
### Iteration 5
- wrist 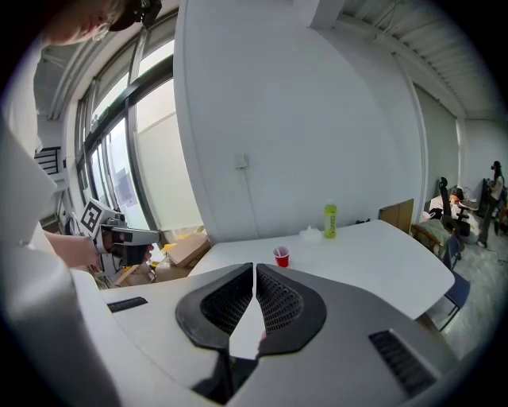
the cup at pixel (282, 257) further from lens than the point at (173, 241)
no
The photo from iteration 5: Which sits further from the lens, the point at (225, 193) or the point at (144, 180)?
the point at (144, 180)
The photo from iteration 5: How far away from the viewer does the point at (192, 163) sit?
70.2 cm

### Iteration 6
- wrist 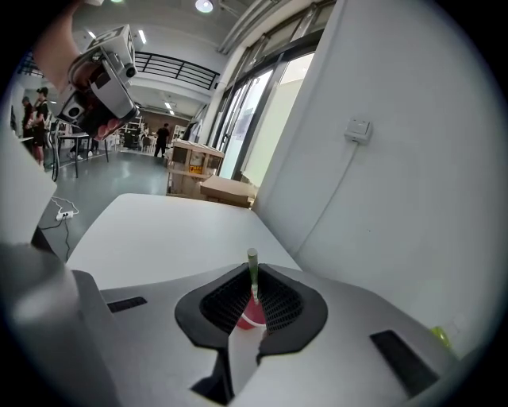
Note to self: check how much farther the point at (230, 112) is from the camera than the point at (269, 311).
192.3 cm
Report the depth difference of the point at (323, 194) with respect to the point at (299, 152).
-9.0 cm

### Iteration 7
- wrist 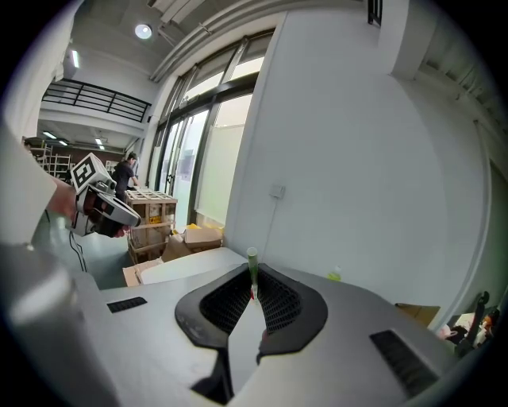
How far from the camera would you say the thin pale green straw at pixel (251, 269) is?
9.3 cm
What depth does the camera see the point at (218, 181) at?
140.3 cm
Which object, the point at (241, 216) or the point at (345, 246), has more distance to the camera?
the point at (241, 216)
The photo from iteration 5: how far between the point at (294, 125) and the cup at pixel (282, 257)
72.5 cm
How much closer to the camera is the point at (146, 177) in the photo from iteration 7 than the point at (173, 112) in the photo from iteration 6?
73.1 cm
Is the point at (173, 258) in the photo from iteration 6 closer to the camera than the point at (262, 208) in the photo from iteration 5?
yes
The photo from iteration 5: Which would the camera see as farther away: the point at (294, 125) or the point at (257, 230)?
the point at (257, 230)
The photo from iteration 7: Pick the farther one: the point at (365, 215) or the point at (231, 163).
the point at (231, 163)
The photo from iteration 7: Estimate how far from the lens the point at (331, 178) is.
61.5 cm
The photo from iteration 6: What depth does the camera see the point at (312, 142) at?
44.5 cm
